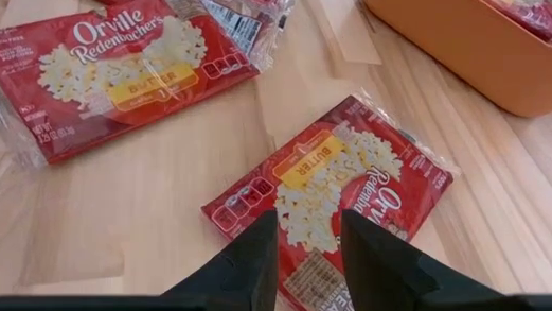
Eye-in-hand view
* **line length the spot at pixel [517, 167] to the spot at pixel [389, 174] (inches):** 5.9
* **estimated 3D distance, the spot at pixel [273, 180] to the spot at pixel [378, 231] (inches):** 5.3
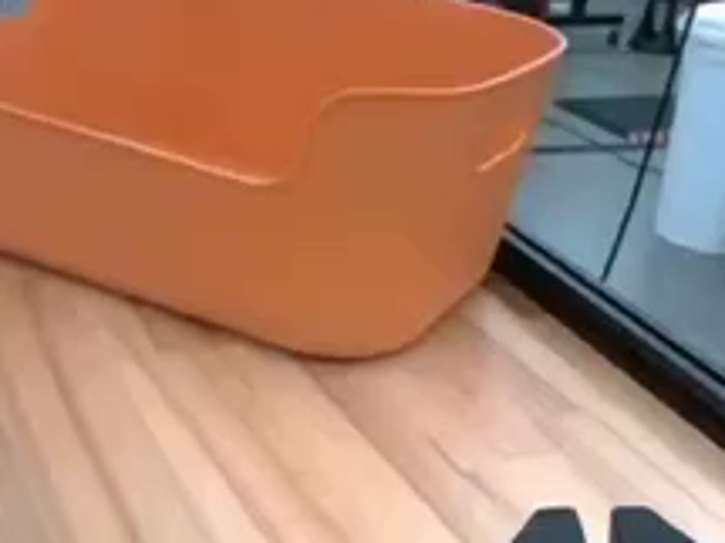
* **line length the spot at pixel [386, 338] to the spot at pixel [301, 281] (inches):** 1.7
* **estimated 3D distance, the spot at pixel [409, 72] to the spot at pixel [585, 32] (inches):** 185.1
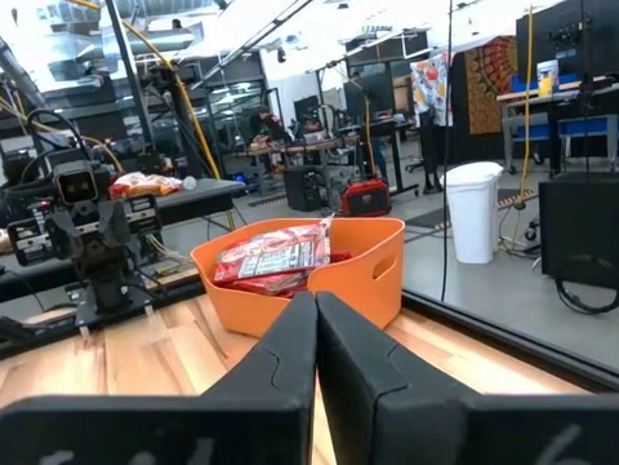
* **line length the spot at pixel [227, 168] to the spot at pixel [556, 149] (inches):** 144.2
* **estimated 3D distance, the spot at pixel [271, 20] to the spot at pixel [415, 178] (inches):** 104.6
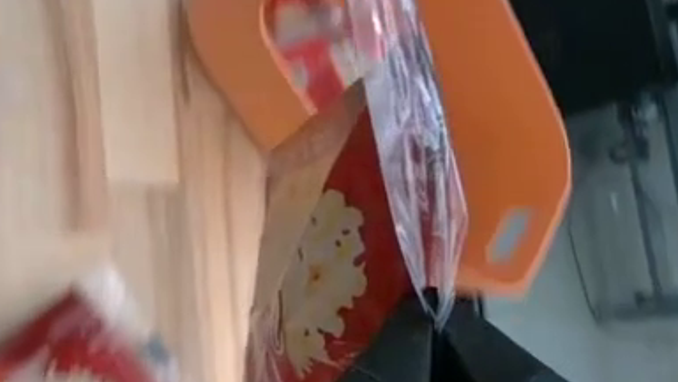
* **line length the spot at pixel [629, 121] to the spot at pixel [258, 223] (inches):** 109.1
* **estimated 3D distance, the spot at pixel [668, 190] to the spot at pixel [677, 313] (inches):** 23.3
